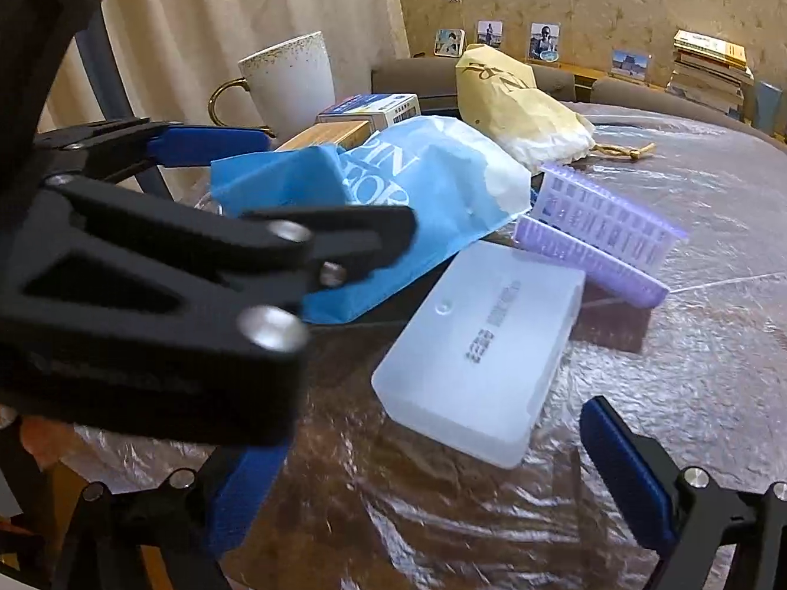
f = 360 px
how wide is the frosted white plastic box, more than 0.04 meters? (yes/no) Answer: Yes.
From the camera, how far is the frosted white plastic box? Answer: 0.121 meters.
